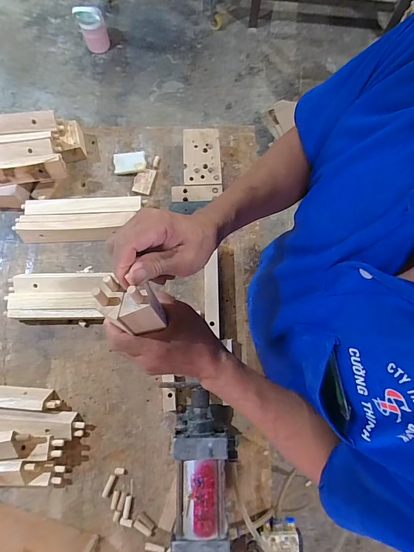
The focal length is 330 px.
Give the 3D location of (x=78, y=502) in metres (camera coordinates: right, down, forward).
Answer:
(-0.240, 0.424, 0.619)

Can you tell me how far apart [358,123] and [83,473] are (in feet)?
2.365

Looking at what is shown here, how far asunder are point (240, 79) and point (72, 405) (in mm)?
1818

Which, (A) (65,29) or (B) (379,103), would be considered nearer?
(B) (379,103)

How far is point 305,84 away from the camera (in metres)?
1.807

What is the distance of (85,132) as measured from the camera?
0.798 meters

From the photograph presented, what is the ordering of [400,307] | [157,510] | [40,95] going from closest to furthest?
[400,307], [157,510], [40,95]

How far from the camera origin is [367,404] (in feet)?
0.922

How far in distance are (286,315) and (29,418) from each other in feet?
1.745

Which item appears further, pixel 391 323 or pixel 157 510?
pixel 157 510

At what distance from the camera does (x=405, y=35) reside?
10.56 inches

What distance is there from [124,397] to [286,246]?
1.462ft

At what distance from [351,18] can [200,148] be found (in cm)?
173.4

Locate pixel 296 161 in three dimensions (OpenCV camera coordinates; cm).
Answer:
(11.7, -15.1, 43.5)

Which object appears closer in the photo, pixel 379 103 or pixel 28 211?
pixel 379 103

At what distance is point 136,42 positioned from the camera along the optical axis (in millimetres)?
1853

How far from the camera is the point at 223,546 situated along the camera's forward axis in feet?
1.697

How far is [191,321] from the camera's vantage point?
1.335 ft

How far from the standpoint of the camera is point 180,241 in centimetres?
34.6

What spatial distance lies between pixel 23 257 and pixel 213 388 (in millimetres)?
553

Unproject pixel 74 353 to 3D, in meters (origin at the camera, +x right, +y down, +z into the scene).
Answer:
(-0.274, 0.161, 0.683)

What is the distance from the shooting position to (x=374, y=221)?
26.3 cm

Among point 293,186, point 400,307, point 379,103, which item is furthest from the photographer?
point 293,186
